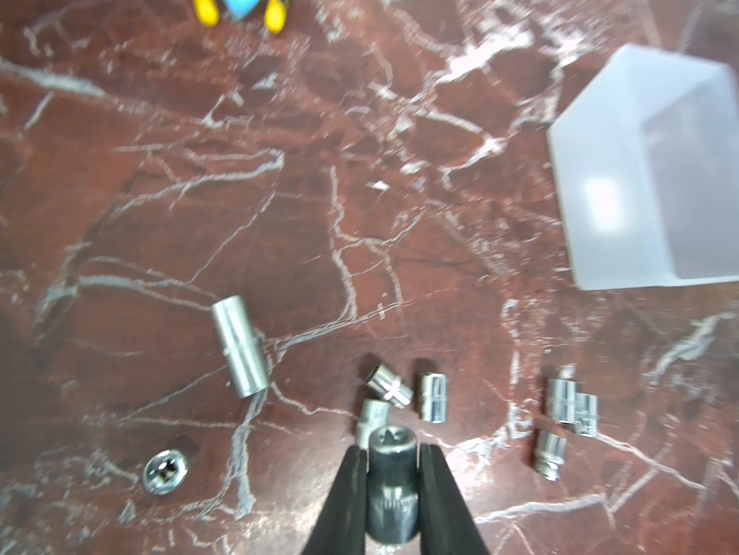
Query: Is the dark socket @ (392, 491) in excess of 6 centimetres from the lens? Yes or no?
Result: yes
Query: Estimate the camera's range to the point at (36, 301). I need it in centimeters.
Result: about 16.6 centimetres
Query: For this photo, is the point at (250, 350) or the point at (443, 500) closer to the camera?
Result: the point at (443, 500)
Query: farther from camera: the point at (65, 239) or the point at (402, 33)?
Result: the point at (402, 33)
Query: How much further away from here is the point at (232, 261) than the point at (406, 436)? I need it in centimeters.
Result: about 9.8 centimetres
Query: How far does the point at (250, 350) sit from the dark socket @ (392, 491)? I need it in centimeters.
Result: about 11.6 centimetres
